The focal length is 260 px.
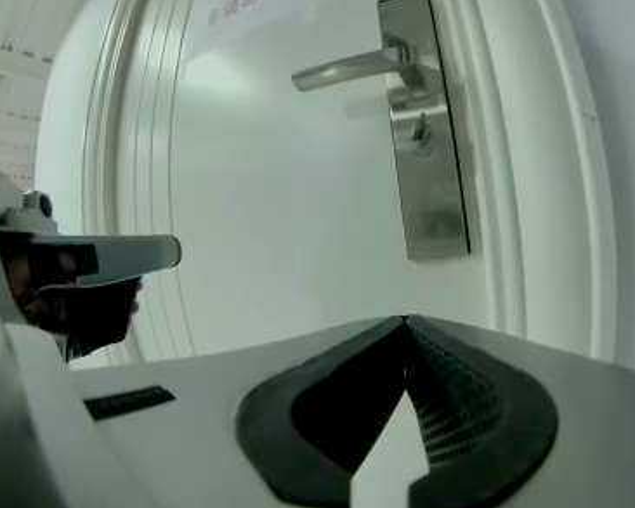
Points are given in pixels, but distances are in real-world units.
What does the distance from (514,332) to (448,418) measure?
0.192m

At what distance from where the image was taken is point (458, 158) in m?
0.229

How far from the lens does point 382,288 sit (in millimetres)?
307

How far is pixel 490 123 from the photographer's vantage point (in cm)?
18.4

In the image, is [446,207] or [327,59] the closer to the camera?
[446,207]

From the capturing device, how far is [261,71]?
348 millimetres

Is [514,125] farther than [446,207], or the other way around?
[446,207]

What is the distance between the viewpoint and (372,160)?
0.284 m

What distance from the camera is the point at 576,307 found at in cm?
16.3

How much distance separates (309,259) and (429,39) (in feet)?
1.014

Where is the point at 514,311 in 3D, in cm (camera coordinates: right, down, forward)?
(17.9, 6.5, 20.7)

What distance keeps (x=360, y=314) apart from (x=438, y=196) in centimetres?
17.2

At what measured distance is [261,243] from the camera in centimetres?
39.1

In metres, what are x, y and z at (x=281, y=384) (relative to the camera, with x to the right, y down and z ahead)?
(-0.010, 0.034, 0.072)

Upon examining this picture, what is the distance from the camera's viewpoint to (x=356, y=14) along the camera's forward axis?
0.257 metres

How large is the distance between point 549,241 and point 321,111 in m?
0.299
